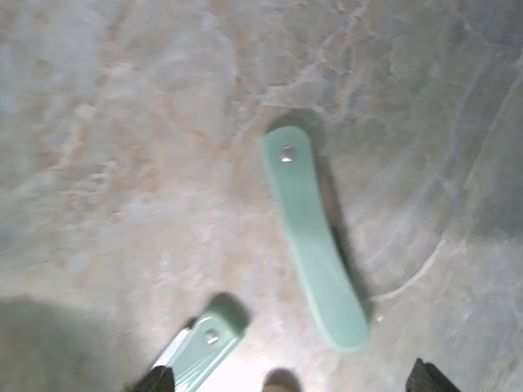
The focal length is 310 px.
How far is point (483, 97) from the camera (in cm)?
12.7
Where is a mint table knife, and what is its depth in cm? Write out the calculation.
Position in the image: (313, 239)
Opposite edges: (278, 128), (349, 351)
Apparent size = sqrt((349 - 278)^2 + (351 - 128)^2) = 234 px
Physical size ≈ 10.0 cm
Depth = focal length * physical size / apparent size = 310 * 10.0 / 234 = 13.2 cm
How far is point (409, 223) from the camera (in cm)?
13.7
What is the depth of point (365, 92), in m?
0.132
